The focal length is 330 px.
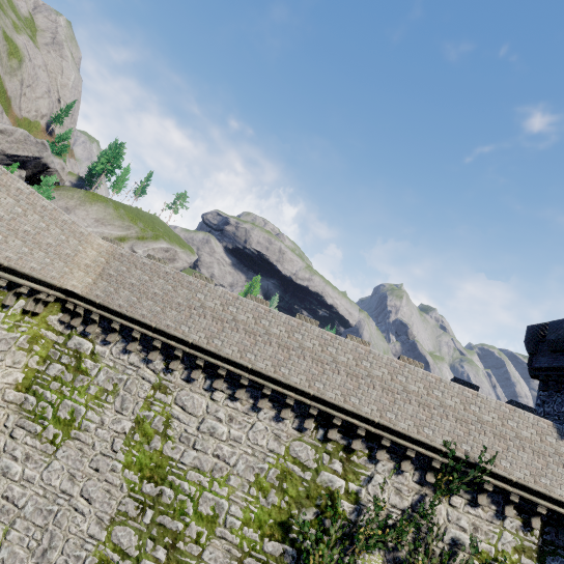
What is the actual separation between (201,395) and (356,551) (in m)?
7.90

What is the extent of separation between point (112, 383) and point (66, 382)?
73.9 inches

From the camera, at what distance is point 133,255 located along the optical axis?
1504 centimetres

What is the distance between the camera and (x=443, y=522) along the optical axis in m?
12.6

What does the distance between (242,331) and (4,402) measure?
387 inches

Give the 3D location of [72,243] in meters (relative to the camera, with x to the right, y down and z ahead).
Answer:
(-8.52, -1.61, 13.65)

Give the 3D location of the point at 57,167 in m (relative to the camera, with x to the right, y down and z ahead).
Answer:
(-33.12, -17.01, 49.24)

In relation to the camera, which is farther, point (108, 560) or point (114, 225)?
point (114, 225)

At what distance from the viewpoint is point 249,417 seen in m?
13.6

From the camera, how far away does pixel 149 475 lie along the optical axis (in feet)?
43.1

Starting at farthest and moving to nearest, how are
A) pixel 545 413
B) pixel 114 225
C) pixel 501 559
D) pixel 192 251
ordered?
1. pixel 192 251
2. pixel 114 225
3. pixel 545 413
4. pixel 501 559

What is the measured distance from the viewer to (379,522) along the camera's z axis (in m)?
12.3

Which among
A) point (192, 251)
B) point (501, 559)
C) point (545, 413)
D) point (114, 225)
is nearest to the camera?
point (501, 559)

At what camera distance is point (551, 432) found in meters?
12.9

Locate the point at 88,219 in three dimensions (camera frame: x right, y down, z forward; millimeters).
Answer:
(-28960, -9496, 50174)

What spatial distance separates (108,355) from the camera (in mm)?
14378

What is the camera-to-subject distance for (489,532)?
40.9 feet

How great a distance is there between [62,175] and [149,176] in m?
29.7

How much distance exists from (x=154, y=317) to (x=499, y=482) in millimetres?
14897

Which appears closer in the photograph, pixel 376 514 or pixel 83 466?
pixel 376 514

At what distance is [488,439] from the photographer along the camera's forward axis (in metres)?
12.8

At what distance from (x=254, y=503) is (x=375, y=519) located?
4.48 m

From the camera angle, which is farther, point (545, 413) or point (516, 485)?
point (545, 413)
